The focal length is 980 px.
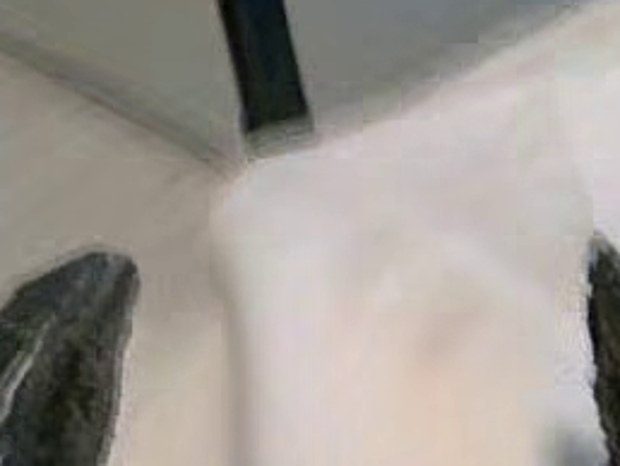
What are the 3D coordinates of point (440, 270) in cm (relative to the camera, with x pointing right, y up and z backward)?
(2.5, -0.7, -19.3)

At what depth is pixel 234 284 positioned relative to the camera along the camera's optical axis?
0.226 m

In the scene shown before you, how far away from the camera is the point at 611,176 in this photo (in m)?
0.196

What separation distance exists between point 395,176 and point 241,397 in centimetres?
6.6

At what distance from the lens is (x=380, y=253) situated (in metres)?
0.205

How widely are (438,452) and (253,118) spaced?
0.192 metres

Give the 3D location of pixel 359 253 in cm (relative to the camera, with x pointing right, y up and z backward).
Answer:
(1.0, -0.4, -20.8)

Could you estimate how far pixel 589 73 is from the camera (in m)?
0.230

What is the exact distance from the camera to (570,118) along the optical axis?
0.715 ft

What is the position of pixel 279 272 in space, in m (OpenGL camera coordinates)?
(-0.007, -0.008, -0.216)

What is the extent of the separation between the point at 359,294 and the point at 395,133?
0.062 meters

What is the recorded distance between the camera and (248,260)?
0.751 feet

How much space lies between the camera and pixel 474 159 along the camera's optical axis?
220mm

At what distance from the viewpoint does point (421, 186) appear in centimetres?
22.0

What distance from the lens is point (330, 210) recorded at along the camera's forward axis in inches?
8.97
